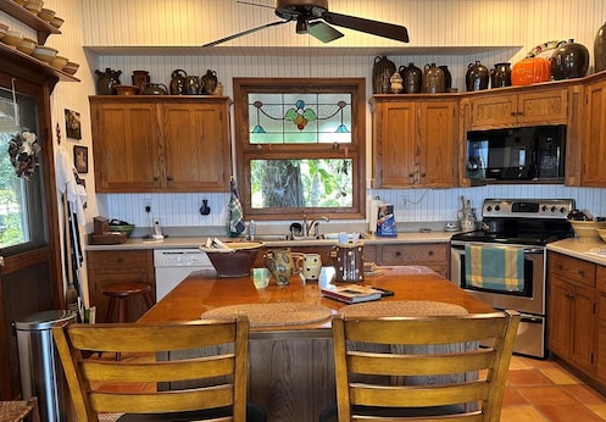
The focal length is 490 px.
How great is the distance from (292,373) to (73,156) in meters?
2.96

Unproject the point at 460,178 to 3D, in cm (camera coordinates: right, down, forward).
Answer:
(140, -29, 429)

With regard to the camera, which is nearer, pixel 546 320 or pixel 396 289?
pixel 396 289

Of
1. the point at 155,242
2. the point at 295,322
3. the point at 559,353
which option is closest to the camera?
the point at 295,322

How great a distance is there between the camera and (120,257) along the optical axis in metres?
4.15

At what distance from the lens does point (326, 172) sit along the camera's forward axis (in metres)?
4.82

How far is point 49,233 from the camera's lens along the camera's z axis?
3501mm

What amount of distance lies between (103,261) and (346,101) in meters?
2.64

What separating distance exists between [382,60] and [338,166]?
1.07m

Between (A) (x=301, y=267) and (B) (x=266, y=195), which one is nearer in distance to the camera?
(A) (x=301, y=267)

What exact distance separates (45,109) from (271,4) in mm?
1958

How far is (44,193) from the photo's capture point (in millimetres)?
3482

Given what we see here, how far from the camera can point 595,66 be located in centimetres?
354

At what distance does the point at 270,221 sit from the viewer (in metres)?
4.78

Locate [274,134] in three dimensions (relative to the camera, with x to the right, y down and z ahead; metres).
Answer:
(-0.27, -0.74, 4.79)

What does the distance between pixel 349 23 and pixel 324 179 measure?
2.60m

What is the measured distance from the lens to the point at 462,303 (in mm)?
1892

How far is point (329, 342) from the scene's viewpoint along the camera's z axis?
1851 mm

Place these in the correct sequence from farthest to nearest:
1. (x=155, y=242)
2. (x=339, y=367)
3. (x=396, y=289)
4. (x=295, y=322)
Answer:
(x=155, y=242), (x=396, y=289), (x=295, y=322), (x=339, y=367)

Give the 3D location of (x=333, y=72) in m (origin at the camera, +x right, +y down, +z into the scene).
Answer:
(0.29, -1.30, 4.63)

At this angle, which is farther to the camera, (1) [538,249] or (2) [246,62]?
(2) [246,62]

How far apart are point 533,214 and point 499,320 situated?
10.8 feet

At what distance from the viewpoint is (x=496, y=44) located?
4179 mm
